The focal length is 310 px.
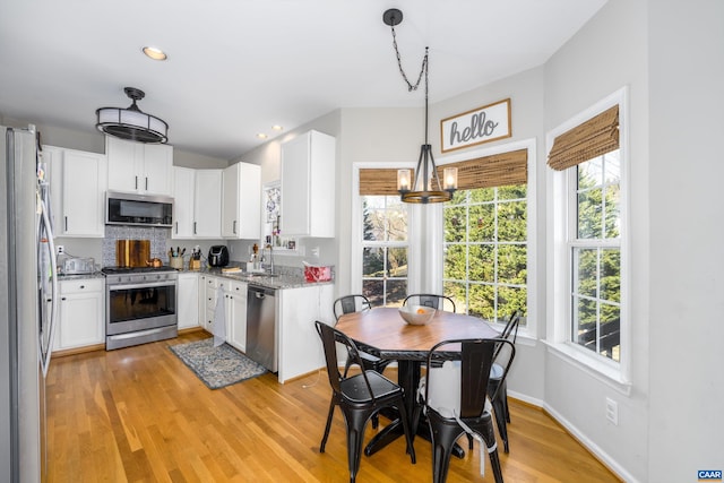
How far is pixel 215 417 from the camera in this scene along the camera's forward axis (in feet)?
7.82

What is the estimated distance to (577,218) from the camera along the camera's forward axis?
2383mm

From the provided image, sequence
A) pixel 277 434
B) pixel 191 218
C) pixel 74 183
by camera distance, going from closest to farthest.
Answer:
pixel 277 434 → pixel 74 183 → pixel 191 218

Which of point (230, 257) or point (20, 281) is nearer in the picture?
point (20, 281)

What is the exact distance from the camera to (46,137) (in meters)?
3.88

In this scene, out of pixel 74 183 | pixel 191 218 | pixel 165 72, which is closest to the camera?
pixel 165 72

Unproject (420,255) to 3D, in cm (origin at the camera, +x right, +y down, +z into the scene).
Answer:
(62, 14, 327)

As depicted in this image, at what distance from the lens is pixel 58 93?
3.05 metres

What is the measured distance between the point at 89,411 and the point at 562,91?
14.6ft

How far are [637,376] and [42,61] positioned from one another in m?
4.78

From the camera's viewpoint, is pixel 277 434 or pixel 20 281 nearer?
pixel 20 281

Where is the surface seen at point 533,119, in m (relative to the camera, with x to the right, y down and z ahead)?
(1.44, -1.03, 2.58)

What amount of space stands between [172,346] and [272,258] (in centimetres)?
165

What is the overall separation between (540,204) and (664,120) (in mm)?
991

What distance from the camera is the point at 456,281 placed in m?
3.12

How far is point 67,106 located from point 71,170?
0.80 meters

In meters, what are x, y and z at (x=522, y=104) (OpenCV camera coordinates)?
(1.38, -1.18, 2.64)

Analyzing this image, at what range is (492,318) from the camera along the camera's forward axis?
292 centimetres

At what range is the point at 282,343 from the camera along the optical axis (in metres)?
2.99

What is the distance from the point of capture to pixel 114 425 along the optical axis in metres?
2.26

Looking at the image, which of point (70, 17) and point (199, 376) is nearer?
point (70, 17)

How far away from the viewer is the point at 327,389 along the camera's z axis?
289cm

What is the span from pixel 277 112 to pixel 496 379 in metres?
3.39
